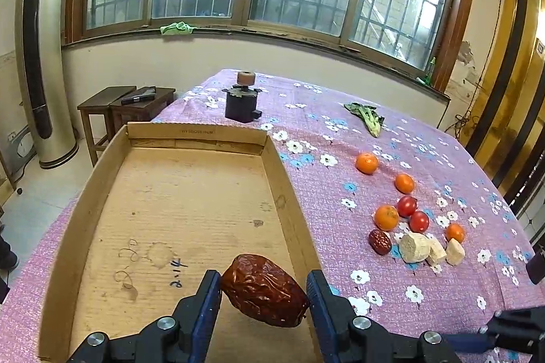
Q: Pulled directly away from the camera, would the brown knob lead the way ahead of the wrinkled red date?
A. no
B. yes
A: B.
Q: Suppose the lens is sharp at the distance of the wrinkled red date. Is the brown knob blurry from being in front of the focus or behind the focus?
A. behind the focus
B. in front of the focus
A: A.
Q: Turning the photo upside down by spinning it 180 degrees, on which side would the cardboard tray located at column 88, row 206 appear, right or left?
A. right
B. left
A: A.
Q: Which way should the cardboard tray located at column 88, row 206 be pushed to move it toward the middle of the photo, left or right?
A. left
B. right
A: B.
